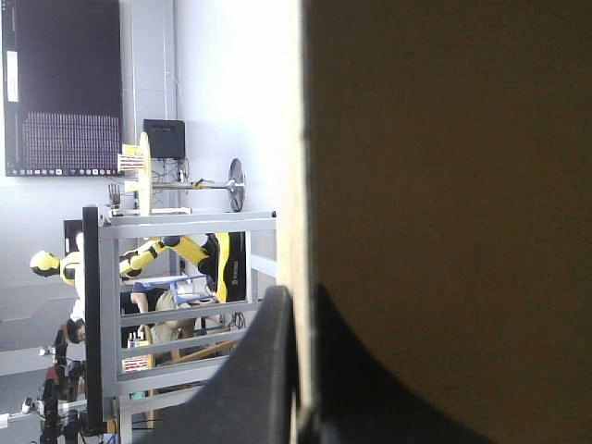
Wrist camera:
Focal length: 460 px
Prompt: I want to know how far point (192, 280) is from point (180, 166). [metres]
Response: 1.46 metres

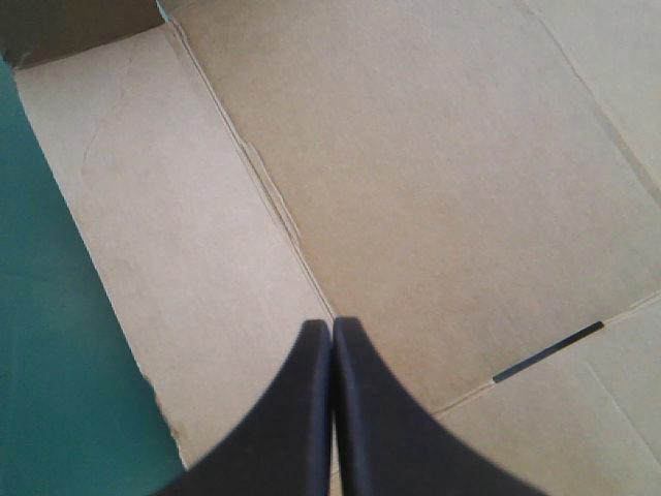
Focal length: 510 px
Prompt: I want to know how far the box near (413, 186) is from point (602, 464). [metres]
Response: 0.18 metres

